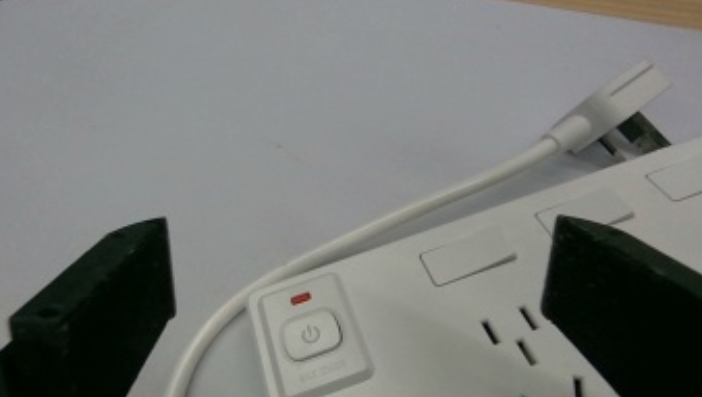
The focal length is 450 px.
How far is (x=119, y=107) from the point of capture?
277mm

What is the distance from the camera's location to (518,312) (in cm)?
14.2

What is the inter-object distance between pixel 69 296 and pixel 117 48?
32.1cm

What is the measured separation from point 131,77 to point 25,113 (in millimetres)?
73

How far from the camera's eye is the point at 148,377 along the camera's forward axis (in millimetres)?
163

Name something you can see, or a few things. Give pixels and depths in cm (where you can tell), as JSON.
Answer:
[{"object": "flat plug", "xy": [611, 100], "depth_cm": 18.5}, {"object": "strip", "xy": [545, 323]}, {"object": "power button", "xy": [312, 335], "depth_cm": 14.2}]

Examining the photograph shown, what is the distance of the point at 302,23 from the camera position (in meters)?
0.315

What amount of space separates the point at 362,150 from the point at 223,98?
0.327ft

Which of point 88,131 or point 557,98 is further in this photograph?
point 88,131

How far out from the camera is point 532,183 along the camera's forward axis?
204mm

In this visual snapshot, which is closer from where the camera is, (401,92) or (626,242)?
(626,242)

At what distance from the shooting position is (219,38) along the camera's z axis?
0.317m

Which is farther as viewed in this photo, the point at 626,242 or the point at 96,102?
the point at 96,102

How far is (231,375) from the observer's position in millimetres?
161

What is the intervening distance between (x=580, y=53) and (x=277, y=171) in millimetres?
179

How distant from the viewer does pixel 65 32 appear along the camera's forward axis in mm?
353

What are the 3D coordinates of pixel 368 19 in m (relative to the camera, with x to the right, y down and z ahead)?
(0.011, -0.120, 0.308)

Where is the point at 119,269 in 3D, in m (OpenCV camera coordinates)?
(-0.038, 0.011, 0.070)
